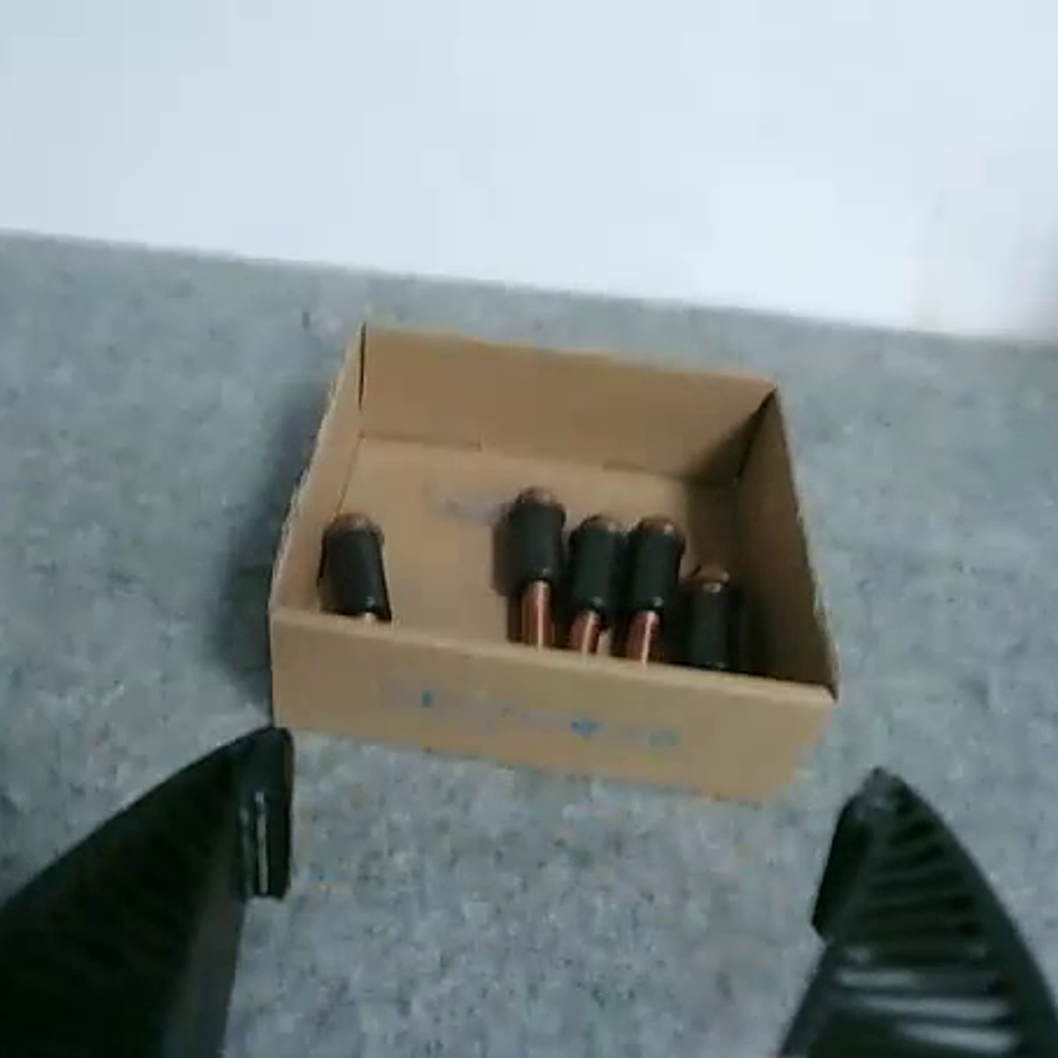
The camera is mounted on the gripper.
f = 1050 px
Tell me the distance from the viewpoint to the box. (Unit: centimetres) No need to be exact. Number only. 30
how wide would u say the box is
(Unit: centimetres) No need to be exact. Number only. 16
